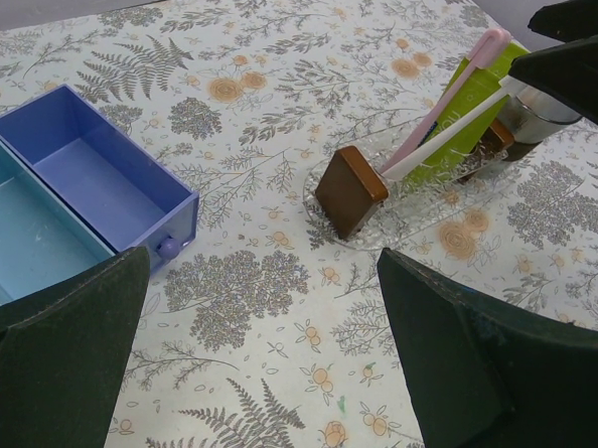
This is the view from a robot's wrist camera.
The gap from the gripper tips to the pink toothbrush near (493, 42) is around 25.0cm.
